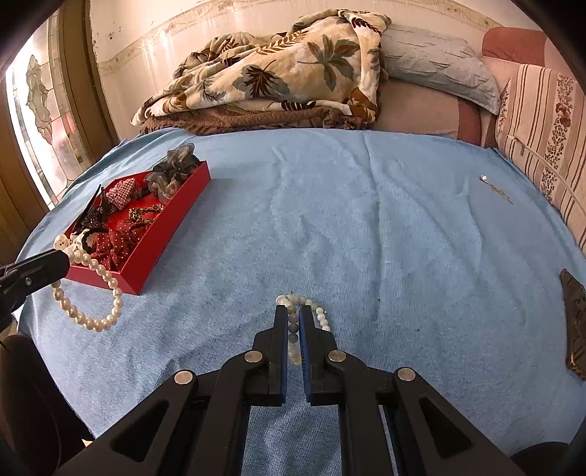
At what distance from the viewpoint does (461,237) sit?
8.22 inches

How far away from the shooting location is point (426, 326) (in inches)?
5.90

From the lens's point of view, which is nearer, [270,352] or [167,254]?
[270,352]

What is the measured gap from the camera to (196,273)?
21.1 cm

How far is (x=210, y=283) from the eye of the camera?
20.1 cm

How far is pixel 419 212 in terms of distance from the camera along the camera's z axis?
248 mm

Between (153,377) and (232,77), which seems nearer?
(153,377)

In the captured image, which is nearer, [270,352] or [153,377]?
[270,352]

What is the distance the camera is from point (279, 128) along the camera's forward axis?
53.6cm

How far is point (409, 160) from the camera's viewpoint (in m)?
0.35

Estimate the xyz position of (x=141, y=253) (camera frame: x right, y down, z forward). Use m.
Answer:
(-0.155, 0.000, 0.200)

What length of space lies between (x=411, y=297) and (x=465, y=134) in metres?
0.62

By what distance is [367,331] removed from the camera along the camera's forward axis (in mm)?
156

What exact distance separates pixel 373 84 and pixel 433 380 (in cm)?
57.0

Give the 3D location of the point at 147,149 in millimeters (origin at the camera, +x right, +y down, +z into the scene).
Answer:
(-448, -327, 553)

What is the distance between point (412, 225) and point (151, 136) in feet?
2.58

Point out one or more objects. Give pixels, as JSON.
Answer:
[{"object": "small bead strand", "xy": [318, 311]}, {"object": "pearl necklace", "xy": [87, 293]}]

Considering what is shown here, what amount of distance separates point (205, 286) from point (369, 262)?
0.509 ft
